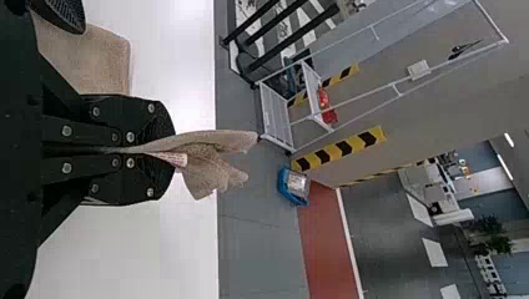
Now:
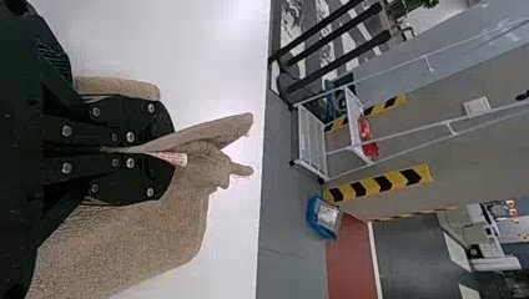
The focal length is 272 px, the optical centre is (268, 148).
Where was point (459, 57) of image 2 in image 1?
[401, 25]
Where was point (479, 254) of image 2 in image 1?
[439, 211]
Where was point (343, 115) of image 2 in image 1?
[303, 89]
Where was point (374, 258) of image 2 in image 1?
[345, 220]
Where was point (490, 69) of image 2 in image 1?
[428, 34]
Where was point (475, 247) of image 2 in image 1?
[436, 204]
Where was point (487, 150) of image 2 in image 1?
[428, 106]
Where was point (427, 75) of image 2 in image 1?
[374, 44]
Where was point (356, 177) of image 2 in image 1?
[319, 145]
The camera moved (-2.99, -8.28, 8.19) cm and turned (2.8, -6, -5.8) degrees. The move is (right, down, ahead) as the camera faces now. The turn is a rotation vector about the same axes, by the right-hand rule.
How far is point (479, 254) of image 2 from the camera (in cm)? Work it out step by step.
In image 1: (439, 211)
Lens distortion: small
With the camera's turn undone = (439, 211) rotated by (-2.8, 6, 5.8) degrees = (476, 251)
Parallax in x = 476 - 479 = -3 px, too small to triangulate
Depth by eye ~ 695.1 cm
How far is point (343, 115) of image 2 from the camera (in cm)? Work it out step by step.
In image 1: (303, 89)
Lens distortion: small
With the camera's turn undone = (303, 89) rotated by (-2.8, 6, 5.8) degrees = (337, 107)
Parallax in y = 107 - 115 = -8 px, too small to triangulate
Depth by eye ~ 243.7 cm
